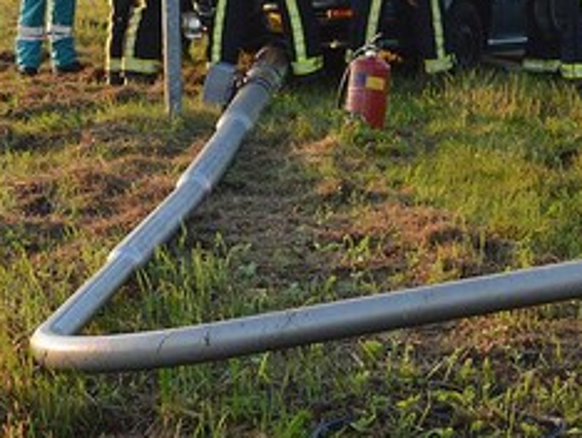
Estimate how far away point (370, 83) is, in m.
8.547
